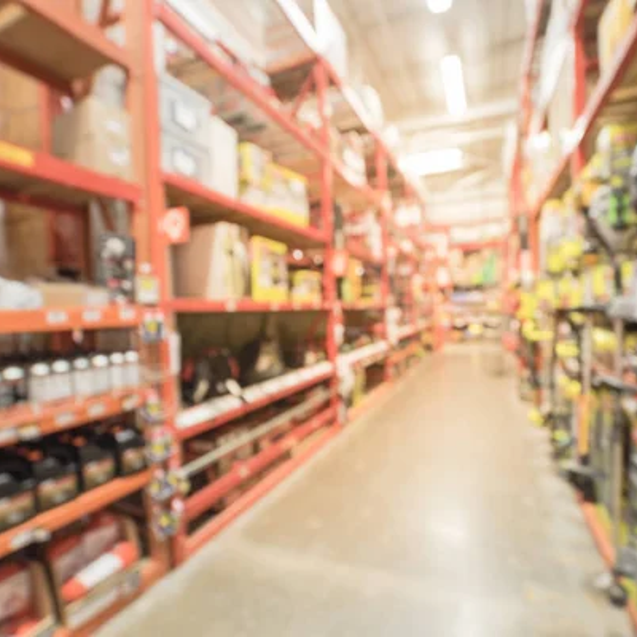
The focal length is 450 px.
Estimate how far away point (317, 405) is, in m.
3.188
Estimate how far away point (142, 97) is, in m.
1.656
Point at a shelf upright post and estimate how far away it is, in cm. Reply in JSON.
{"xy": [328, 236], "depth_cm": 315.0}
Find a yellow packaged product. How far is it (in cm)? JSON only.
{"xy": [269, 269], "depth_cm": 252.0}
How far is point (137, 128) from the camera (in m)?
1.668
